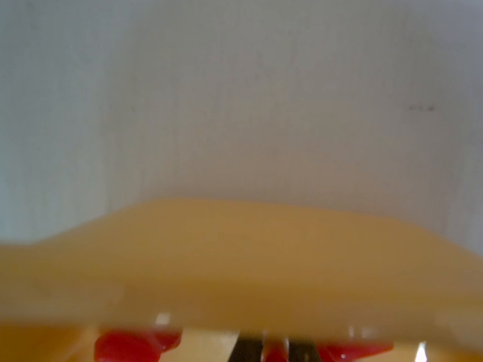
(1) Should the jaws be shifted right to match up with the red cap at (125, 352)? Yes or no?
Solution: No.
